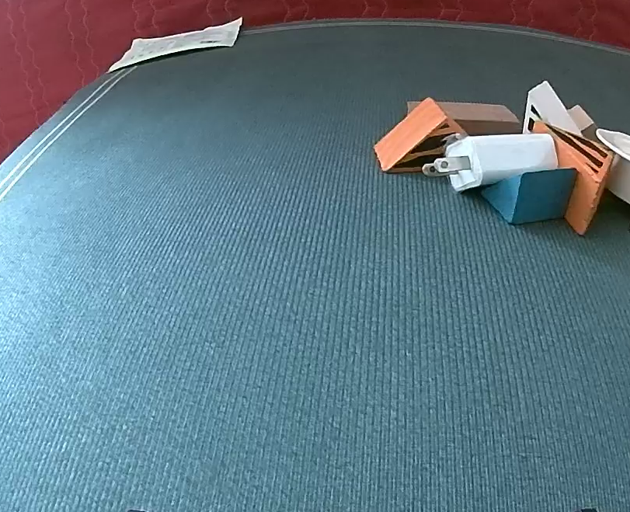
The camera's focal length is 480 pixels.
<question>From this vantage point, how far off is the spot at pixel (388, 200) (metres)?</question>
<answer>0.207 m</answer>
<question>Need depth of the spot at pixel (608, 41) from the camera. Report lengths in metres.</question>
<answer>0.549 m</answer>
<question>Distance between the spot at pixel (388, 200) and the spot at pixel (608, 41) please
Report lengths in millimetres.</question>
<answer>589 mm</answer>
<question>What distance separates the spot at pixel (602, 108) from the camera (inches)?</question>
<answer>12.3 in</answer>
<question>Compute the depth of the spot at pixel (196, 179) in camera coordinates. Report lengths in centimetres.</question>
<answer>24.4 cm</answer>
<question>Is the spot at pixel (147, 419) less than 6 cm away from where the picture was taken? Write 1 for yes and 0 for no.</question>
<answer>0</answer>
